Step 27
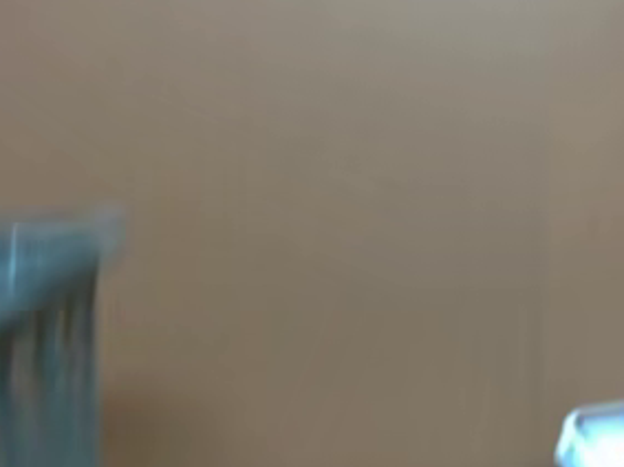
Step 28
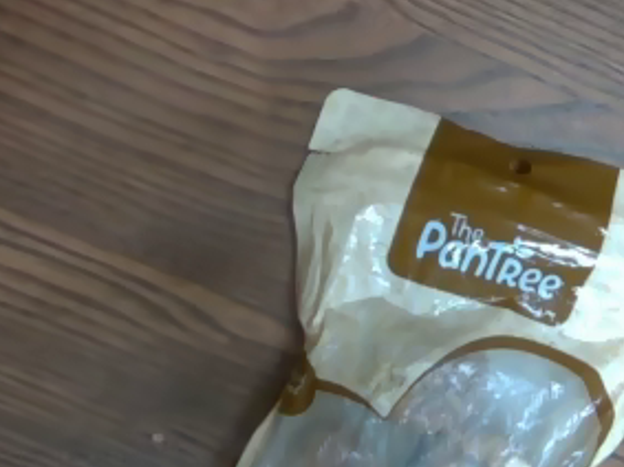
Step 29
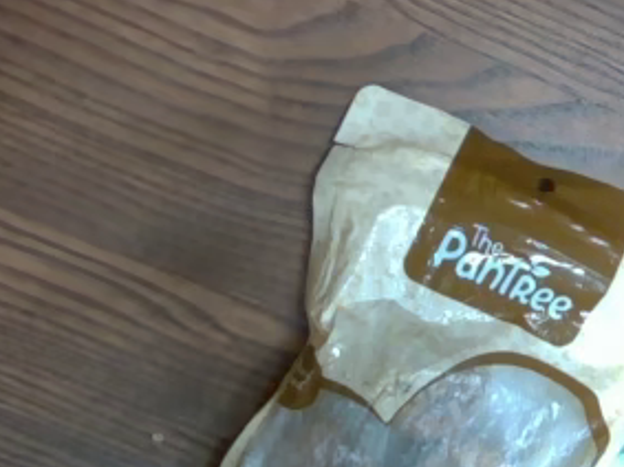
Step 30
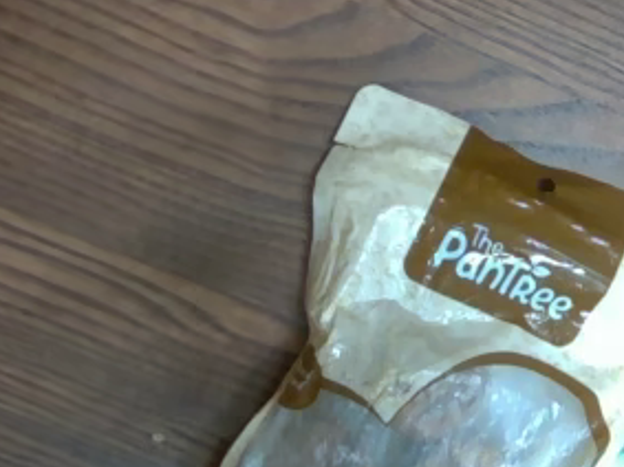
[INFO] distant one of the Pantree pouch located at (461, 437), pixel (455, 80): pixel (455, 80)
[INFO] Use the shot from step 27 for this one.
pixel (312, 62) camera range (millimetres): 620
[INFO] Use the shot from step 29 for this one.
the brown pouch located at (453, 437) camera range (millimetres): 238
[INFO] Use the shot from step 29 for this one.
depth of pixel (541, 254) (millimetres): 242
